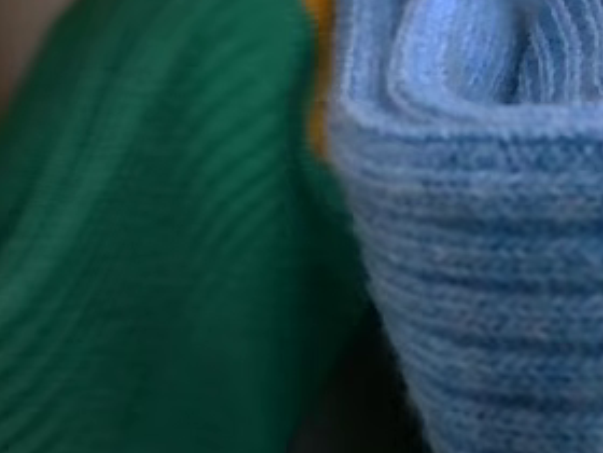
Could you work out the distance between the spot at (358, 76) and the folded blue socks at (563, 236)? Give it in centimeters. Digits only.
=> 2.0
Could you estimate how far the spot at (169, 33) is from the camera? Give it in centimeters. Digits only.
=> 9.0
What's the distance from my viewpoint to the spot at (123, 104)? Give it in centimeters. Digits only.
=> 8.7
